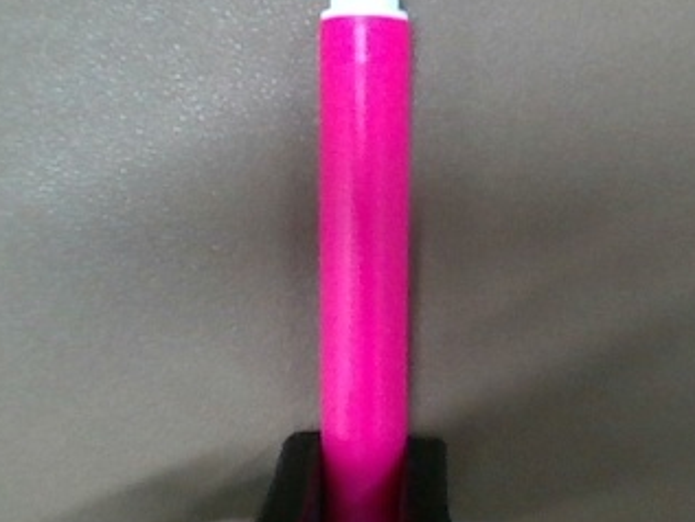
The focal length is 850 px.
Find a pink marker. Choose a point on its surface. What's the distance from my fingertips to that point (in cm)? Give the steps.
Where the fingertips would meet: pixel (361, 491), depth ≈ 16.4 cm
Pink marker: pixel (367, 33), depth ≈ 13.3 cm
Forward = object depth - fingertip depth = 13.3 - 16.4 = -3.1 cm
Right of the fingertips ≈ 0.3 cm
Down from the fingertips ≈ -8.3 cm
Total distance = √(forward² + right² + down²) = √((-3.1)² + 0.3² + (-8.3)²) = 8.9 cm
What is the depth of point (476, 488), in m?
0.152
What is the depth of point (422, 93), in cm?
14.6
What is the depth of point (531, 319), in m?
0.150
